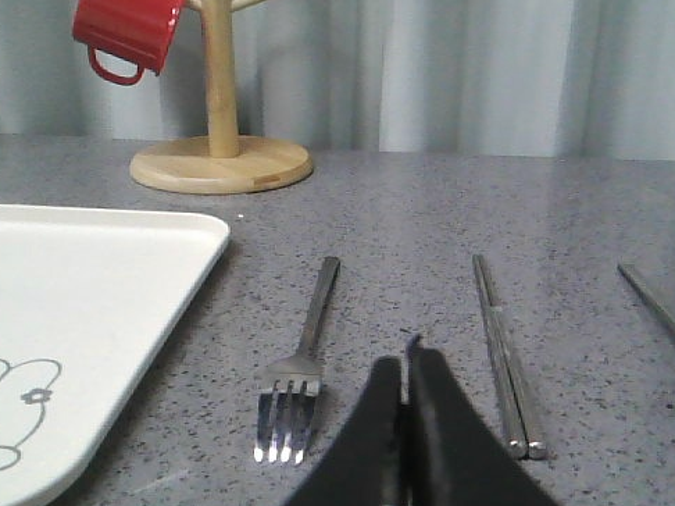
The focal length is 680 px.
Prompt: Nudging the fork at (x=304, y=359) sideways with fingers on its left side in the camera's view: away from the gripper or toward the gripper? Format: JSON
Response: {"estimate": "toward the gripper"}

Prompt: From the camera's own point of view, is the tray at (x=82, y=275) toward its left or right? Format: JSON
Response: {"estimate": "left"}

